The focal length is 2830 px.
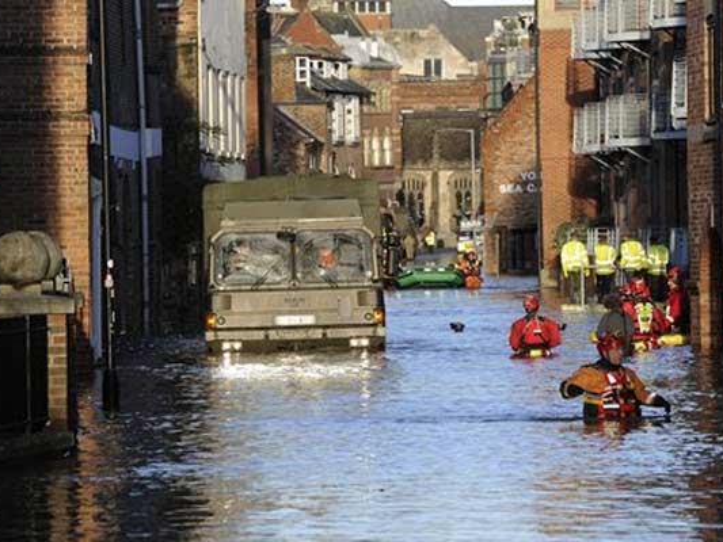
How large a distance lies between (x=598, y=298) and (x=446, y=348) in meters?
25.8

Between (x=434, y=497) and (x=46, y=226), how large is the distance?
1907 cm

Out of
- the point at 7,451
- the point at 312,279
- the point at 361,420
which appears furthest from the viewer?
the point at 312,279

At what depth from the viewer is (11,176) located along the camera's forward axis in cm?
3746

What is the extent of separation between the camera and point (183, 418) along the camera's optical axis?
27746 mm

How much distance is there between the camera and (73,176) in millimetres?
37336

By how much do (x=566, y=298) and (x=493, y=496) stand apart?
179ft

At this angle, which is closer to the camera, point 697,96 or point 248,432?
point 248,432

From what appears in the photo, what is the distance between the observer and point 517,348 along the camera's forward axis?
40599 millimetres

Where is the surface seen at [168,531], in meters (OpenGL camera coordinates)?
(-1.16, -1.58, -17.08)

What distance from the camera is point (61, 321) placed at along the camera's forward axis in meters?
23.1

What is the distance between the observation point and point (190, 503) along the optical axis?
1889 cm

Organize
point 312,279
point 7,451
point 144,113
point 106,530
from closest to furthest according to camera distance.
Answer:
1. point 106,530
2. point 7,451
3. point 312,279
4. point 144,113

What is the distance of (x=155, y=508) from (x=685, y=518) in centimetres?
352

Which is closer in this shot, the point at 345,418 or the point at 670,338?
the point at 345,418

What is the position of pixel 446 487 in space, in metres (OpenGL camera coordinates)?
(0.60, -1.51, -19.74)

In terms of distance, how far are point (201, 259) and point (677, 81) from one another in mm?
10927

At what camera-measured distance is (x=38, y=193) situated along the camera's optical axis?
3737cm

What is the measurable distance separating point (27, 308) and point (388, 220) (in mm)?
30310

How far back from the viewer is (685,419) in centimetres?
2671

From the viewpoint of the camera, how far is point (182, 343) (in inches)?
1874

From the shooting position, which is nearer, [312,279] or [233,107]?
[312,279]

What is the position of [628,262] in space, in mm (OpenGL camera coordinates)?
(5784, 191, -61263)
